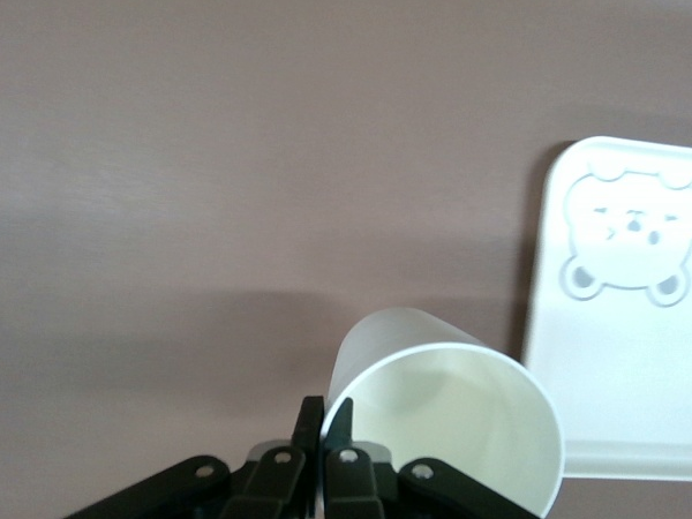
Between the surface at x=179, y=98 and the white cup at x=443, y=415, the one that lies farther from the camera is the surface at x=179, y=98.
